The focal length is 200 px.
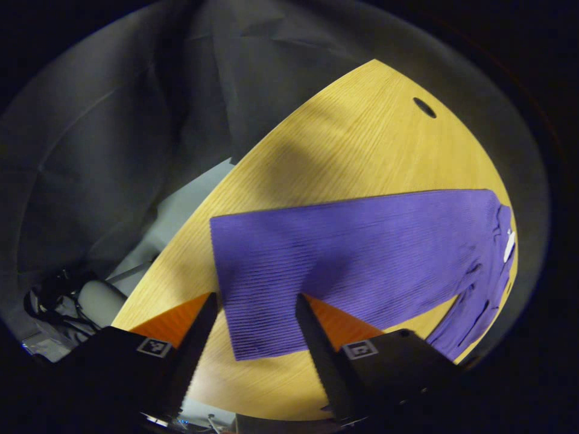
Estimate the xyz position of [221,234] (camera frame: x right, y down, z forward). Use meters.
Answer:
(-0.055, 0.016, 0.148)

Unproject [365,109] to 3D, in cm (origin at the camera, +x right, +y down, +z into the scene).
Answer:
(10.7, -15.8, 20.3)

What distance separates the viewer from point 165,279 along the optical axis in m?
0.135

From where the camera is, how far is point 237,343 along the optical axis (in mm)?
133

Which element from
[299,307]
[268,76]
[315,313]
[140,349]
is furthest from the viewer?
[268,76]

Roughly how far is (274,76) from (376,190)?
0.525 meters

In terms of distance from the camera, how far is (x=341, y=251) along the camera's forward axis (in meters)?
0.164

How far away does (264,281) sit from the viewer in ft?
0.484

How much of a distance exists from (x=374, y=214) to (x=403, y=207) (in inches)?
1.75

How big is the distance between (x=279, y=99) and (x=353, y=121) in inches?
18.14

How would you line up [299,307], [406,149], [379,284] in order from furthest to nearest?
[406,149] → [379,284] → [299,307]

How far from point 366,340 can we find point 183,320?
10.8 centimetres

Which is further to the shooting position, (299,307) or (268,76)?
(268,76)

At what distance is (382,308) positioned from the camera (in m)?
0.158

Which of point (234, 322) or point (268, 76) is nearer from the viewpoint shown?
point (234, 322)

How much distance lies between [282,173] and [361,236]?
0.316 feet

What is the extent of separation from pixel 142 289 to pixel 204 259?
0.076 metres

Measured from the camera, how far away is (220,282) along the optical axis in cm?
14.1

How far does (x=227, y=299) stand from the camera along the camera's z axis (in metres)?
0.140

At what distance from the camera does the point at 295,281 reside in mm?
152

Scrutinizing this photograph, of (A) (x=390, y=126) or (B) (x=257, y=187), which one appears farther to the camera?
(A) (x=390, y=126)

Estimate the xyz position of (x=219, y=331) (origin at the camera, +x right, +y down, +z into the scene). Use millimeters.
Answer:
(-57, 115, 135)

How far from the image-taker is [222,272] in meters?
0.143
